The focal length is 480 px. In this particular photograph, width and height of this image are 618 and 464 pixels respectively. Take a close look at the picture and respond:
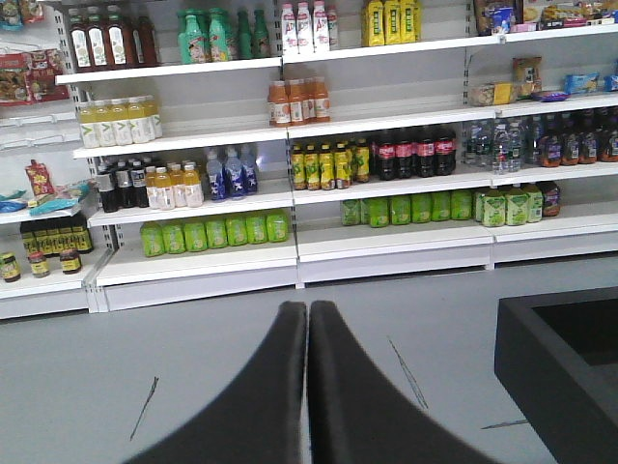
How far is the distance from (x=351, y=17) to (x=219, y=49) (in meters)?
0.655

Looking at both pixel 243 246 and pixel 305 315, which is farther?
pixel 243 246

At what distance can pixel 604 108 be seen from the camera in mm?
2252

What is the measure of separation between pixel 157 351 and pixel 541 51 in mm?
2180

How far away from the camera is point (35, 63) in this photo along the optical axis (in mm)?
2129

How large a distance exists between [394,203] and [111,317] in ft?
4.553

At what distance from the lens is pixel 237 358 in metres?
1.727

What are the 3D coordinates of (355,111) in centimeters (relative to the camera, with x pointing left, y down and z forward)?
(-24.3, -51.9, 232.2)

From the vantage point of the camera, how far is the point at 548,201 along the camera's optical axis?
7.443ft

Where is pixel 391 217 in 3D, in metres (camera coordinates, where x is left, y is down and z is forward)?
(-0.427, -0.002, 2.373)

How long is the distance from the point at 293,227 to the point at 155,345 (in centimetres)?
89.8

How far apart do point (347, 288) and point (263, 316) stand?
40.7 centimetres

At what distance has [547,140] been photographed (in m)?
2.171

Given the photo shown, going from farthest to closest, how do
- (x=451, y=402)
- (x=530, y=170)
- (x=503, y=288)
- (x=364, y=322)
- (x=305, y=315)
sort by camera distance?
(x=530, y=170)
(x=503, y=288)
(x=364, y=322)
(x=451, y=402)
(x=305, y=315)

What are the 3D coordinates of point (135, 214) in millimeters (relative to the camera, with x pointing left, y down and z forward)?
(746, -19, 2111)

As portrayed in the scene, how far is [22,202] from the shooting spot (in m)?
2.107

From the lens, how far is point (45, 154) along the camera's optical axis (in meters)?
2.297

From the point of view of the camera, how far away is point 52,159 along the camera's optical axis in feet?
7.580

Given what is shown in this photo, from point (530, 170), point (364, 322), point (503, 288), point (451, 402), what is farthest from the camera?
point (530, 170)

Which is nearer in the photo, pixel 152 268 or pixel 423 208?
pixel 152 268

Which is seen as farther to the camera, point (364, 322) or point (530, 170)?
point (530, 170)

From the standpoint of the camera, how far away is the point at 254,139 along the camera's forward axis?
2053 millimetres

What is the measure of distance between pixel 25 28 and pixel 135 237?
3.455 ft
